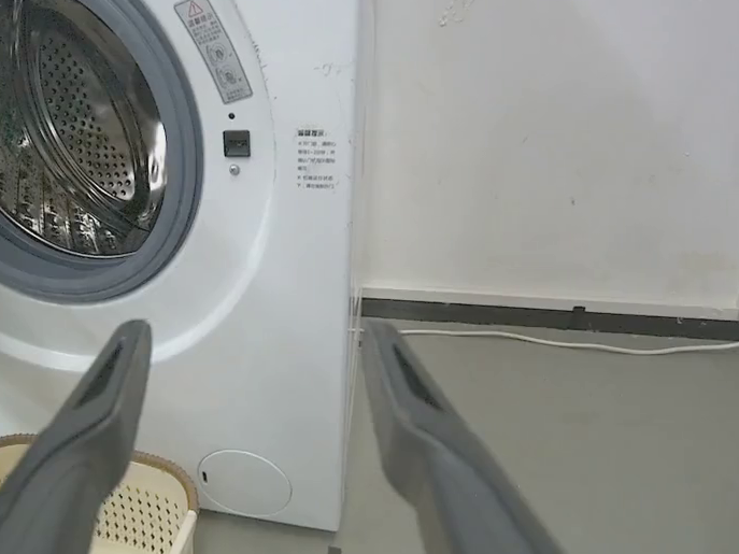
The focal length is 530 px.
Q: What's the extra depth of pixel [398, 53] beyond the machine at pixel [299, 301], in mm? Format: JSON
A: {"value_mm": 421}
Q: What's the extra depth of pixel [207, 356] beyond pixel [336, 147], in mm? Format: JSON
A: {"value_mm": 86}
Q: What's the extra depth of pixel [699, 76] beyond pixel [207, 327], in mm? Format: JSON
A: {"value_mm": 423}
